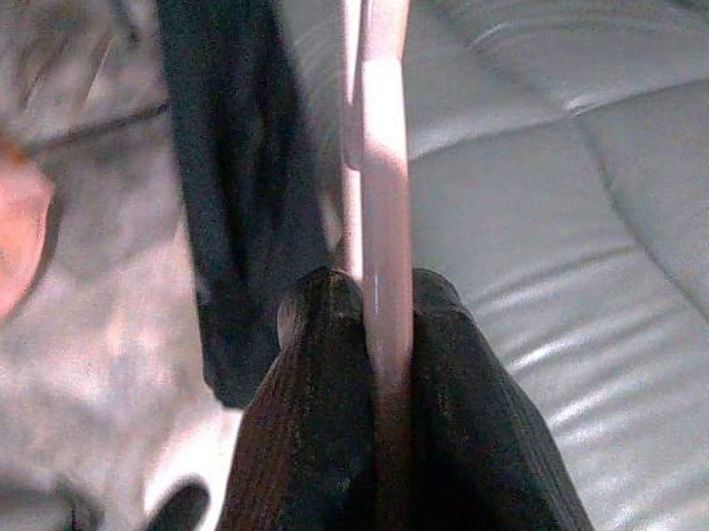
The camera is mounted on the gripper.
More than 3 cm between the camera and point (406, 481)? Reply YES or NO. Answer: YES.
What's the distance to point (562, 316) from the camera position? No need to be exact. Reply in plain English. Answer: Somewhere near 41 cm.
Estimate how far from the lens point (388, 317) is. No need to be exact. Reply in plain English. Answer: Around 7 cm.
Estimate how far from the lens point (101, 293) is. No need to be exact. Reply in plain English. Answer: Roughly 92 cm from the viewpoint.
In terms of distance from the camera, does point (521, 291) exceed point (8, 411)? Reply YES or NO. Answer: NO.
